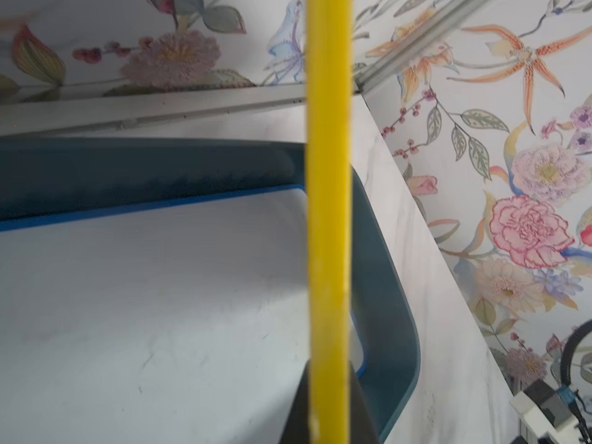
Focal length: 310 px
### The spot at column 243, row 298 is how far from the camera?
about 28.1 centimeters

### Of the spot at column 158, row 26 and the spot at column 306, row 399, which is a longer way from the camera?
the spot at column 158, row 26

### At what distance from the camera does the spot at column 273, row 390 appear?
about 27.3 centimeters

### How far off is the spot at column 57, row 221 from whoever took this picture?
about 21.5 centimeters

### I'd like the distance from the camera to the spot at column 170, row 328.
about 23.8 centimeters

